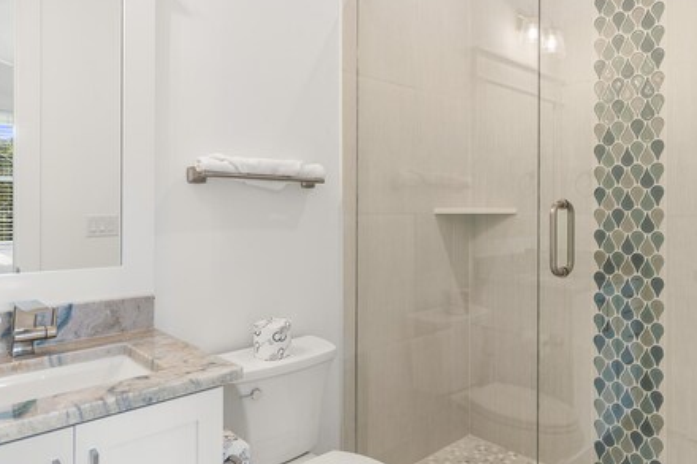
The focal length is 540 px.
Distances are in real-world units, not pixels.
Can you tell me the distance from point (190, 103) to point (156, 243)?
45cm

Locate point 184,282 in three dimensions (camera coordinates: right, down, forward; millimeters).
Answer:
(-508, 154, 1738)

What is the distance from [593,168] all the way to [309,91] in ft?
3.46

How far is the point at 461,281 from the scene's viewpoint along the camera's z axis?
207 cm

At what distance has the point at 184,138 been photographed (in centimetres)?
171

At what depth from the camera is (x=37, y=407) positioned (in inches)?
41.6

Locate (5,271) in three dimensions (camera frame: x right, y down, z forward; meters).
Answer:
(-0.85, 0.09, 1.42)

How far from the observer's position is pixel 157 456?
1191mm

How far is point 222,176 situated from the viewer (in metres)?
1.71

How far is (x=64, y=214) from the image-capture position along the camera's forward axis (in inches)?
59.5

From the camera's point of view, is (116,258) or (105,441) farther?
(116,258)

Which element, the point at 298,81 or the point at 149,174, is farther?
the point at 298,81

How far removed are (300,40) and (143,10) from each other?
1.89 feet

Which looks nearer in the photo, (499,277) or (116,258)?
(116,258)

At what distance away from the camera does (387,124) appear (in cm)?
209

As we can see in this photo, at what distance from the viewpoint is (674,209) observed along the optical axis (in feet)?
5.62

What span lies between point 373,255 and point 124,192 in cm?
96

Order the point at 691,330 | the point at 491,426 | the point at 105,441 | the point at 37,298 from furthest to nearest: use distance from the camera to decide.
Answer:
the point at 491,426, the point at 691,330, the point at 37,298, the point at 105,441

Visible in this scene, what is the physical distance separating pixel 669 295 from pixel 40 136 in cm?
195

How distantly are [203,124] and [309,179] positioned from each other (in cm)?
41

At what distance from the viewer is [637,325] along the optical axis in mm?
1776

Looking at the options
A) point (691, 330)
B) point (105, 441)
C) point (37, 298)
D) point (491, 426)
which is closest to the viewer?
point (105, 441)

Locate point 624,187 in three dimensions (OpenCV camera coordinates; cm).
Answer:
(93, -15, 174)
